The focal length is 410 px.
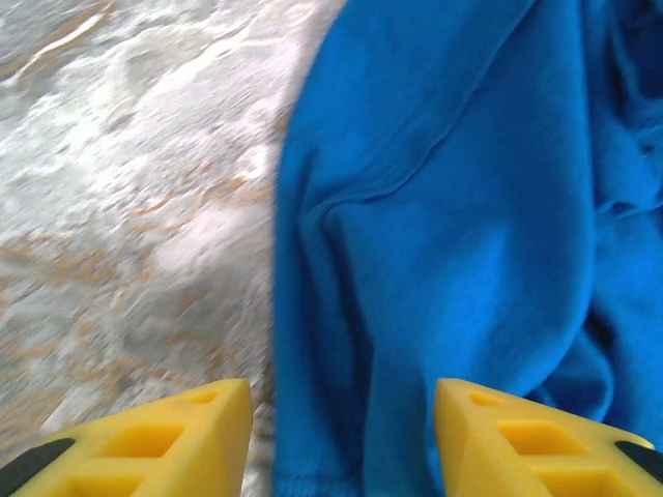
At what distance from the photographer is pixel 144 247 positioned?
12.5cm

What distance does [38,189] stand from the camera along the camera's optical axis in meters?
0.119

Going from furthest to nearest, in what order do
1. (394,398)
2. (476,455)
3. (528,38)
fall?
(528,38) > (394,398) > (476,455)

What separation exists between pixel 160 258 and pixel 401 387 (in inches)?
3.22

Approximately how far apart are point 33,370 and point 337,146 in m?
0.112

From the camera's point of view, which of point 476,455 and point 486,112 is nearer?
point 476,455

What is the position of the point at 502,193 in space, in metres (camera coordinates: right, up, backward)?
(0.051, 0.017, -0.125)

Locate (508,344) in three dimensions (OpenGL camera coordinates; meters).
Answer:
(0.048, -0.027, -0.114)

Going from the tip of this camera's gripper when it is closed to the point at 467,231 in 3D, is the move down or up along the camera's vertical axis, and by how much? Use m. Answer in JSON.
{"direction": "up", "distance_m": 0.040}

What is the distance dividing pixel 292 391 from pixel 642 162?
0.458 feet

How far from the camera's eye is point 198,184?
0.132 metres

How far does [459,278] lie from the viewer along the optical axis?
0.377 ft

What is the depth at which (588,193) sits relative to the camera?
0.390 feet

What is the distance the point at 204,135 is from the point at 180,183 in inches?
0.73

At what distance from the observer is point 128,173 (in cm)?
12.6

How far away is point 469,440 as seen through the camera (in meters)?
0.070

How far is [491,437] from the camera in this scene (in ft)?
0.211

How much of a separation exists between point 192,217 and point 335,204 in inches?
1.82

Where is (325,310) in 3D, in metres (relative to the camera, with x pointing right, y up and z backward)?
(-0.003, -0.019, -0.126)

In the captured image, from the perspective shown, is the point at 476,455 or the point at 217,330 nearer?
the point at 476,455

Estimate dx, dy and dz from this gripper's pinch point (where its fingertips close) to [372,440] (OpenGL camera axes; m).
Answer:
(0.008, -0.016, -0.015)

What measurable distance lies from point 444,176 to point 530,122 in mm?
30

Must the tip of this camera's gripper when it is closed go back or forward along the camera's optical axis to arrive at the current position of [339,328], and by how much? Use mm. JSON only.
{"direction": "forward", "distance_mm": 32}

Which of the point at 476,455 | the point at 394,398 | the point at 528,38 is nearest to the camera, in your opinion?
the point at 476,455

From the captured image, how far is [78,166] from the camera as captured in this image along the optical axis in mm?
123

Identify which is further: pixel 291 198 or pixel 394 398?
pixel 291 198

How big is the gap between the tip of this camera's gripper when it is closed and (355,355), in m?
0.030
